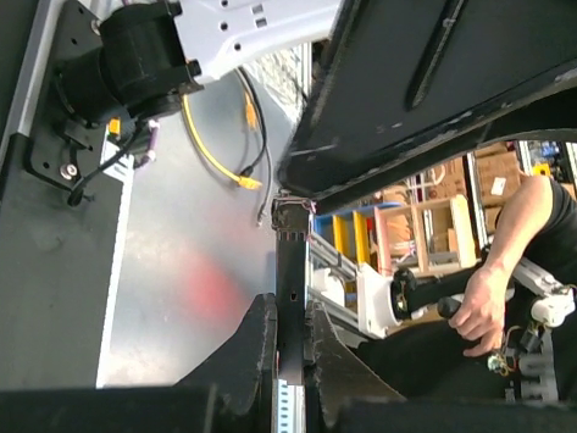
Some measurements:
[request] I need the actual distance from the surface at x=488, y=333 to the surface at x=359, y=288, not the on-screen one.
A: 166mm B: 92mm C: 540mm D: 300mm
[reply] D
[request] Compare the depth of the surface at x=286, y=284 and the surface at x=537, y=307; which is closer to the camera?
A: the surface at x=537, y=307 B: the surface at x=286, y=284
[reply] B
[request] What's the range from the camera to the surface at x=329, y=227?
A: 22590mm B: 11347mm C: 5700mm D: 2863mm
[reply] D
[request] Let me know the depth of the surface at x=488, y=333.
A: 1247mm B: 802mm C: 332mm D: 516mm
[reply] B
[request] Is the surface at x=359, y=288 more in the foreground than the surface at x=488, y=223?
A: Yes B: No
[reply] A
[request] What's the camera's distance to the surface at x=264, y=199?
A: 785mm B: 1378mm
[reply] A
